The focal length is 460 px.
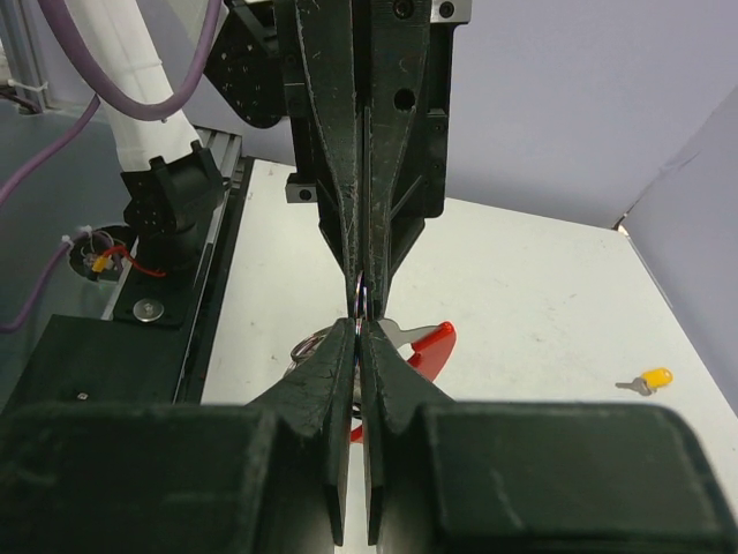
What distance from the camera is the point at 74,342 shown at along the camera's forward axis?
440mm

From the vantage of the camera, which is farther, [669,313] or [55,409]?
[669,313]

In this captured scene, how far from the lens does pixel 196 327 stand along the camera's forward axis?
0.50m

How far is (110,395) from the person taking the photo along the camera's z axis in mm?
417

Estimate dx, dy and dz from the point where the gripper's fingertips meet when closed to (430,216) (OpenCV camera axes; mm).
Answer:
(34, -47, 72)

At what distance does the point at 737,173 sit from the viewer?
683mm

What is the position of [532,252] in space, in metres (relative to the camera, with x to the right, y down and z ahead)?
(0.275, -0.039, 0.753)

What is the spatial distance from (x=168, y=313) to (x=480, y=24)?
1.842 ft

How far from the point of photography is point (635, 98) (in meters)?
0.72

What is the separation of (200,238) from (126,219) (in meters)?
0.11

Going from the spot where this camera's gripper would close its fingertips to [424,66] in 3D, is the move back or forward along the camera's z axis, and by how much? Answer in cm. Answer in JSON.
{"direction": "forward", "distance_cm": 2.2}

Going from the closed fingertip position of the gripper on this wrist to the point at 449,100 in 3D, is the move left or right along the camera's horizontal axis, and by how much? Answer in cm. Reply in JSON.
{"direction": "right", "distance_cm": 4.0}

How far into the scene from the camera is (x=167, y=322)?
47.7cm

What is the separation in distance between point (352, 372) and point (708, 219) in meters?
0.82

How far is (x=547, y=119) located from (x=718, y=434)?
0.52 metres

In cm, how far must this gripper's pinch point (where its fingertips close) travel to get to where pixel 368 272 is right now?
2.1

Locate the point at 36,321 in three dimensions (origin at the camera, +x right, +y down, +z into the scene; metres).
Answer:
(-0.329, 0.046, 0.447)

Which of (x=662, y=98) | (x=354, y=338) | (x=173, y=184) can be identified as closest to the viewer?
(x=354, y=338)

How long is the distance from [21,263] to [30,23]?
0.35 metres

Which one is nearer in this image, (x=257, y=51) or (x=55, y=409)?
(x=55, y=409)

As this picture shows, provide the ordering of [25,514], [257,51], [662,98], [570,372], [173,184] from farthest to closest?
[662,98], [570,372], [173,184], [257,51], [25,514]

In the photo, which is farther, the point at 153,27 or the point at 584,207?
the point at 584,207

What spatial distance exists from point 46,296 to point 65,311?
0.092 ft

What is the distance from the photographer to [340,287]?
587 mm

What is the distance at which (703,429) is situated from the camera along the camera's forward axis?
23.13 inches

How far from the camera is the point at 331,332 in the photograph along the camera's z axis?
13.2 cm

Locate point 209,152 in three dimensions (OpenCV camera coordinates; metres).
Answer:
(-0.160, -0.125, 0.461)
